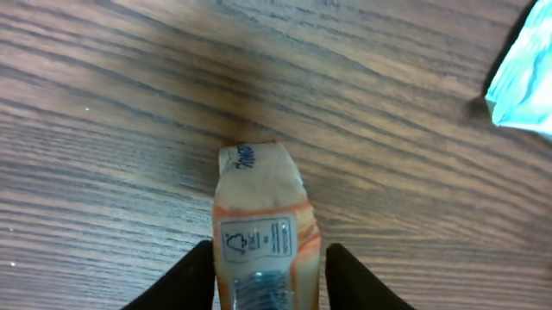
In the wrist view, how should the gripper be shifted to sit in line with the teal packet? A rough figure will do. 0.10 m right and 0.05 m up
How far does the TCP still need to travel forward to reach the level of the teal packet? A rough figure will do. 0.04 m
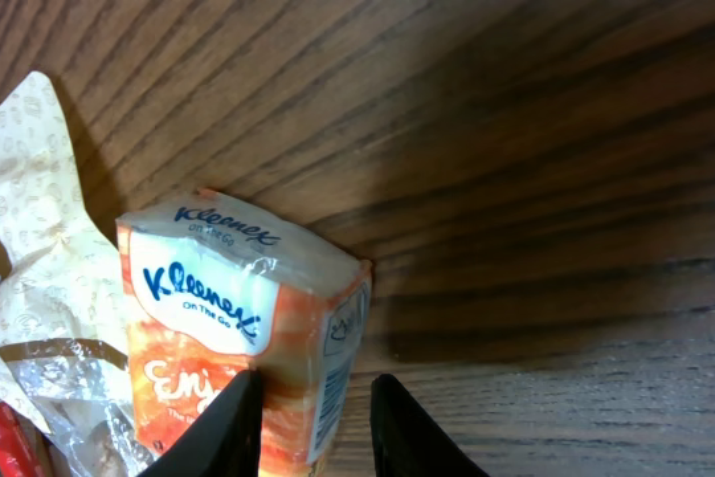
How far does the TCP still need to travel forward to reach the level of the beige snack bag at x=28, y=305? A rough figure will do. 0.04 m
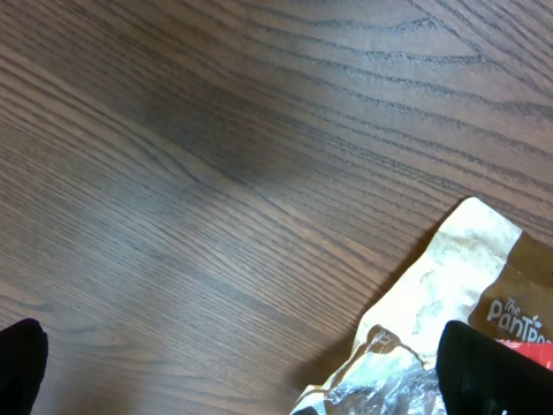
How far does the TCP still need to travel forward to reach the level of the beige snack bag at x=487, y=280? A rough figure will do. 0.11 m
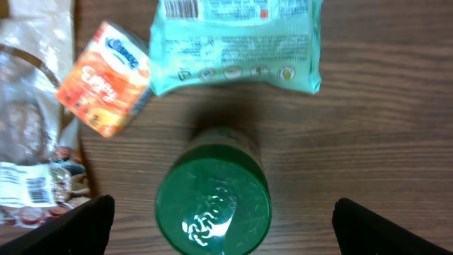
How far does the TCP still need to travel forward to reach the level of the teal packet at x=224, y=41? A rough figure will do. 0.10 m
